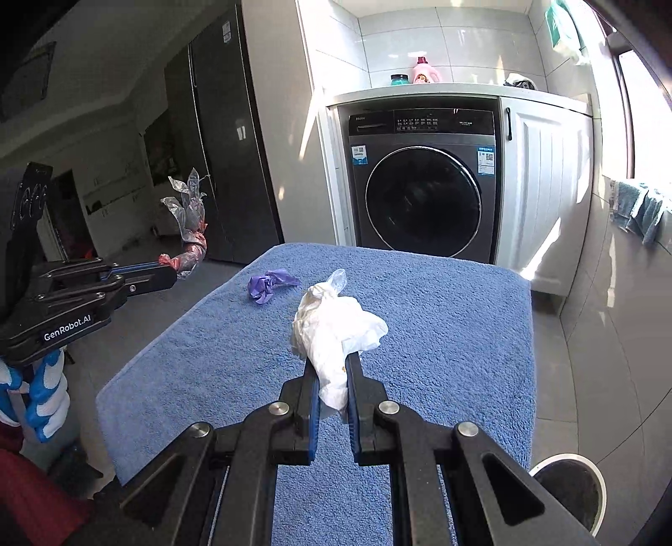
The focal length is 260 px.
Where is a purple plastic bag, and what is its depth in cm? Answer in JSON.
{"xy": [260, 287], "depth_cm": 44.9}
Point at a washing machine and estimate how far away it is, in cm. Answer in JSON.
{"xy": [425, 171], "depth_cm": 84.1}
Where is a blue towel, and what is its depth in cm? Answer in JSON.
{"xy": [453, 357], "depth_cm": 28.5}
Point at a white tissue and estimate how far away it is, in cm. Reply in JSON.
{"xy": [332, 326], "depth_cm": 11.6}
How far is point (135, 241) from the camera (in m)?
3.341
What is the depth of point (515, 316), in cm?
31.2
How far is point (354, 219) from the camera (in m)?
1.157
